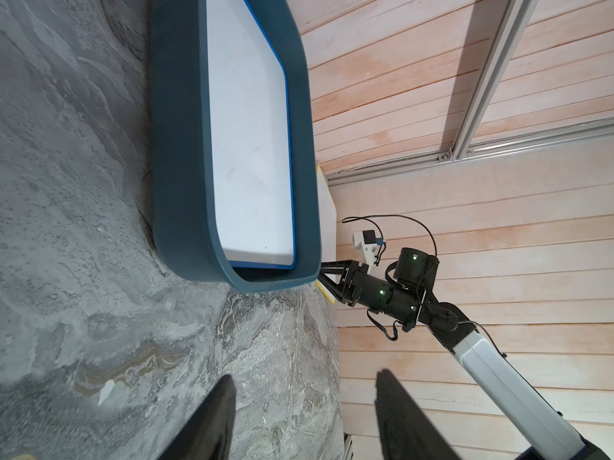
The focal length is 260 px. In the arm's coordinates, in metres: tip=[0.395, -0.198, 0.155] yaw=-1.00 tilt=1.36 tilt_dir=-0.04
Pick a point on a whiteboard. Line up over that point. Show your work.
Whiteboard: pixel (248, 87)
Where the gripper would land: (64, 378)
Error right in the picture ≈ 0.070 m
Error up in the picture ≈ 0.296 m
Picture right, in the arm's axes = (cos(yaw), sin(yaw)) = (cos(-1.00), sin(-1.00)) = (0.540, -0.841)
Picture up, in the arm's axes = (-sin(yaw), cos(yaw)) = (0.841, 0.540)
Move = error right · picture right + error up · picture up = 0.070 · (0.540, -0.841) + 0.296 · (0.841, 0.540) = (0.287, 0.101) m
New position = tip + move = (0.395, -0.198) + (0.287, 0.101) = (0.682, -0.097) m
Distance to move = √(0.287² + 0.101²) = 0.304 m
Lined up already (within 0.02 m)? 0.304 ≥ 0.02, so no
